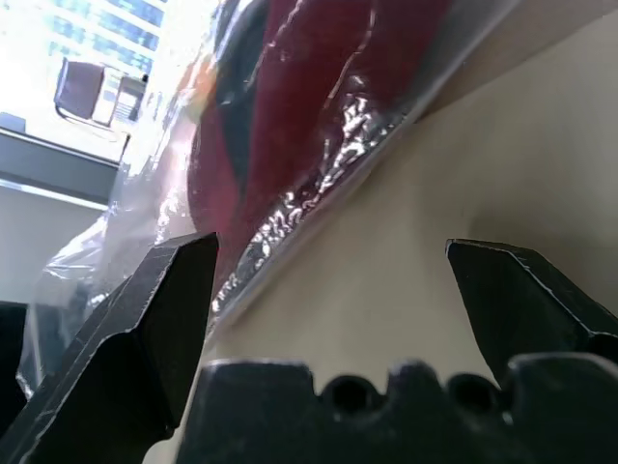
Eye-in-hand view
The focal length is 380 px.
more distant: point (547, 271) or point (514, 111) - point (514, 111)
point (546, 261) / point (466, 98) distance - 2 inches
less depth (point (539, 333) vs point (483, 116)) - point (539, 333)
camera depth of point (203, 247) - 4 inches
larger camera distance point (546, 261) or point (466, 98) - point (466, 98)
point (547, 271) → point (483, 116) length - 2 inches
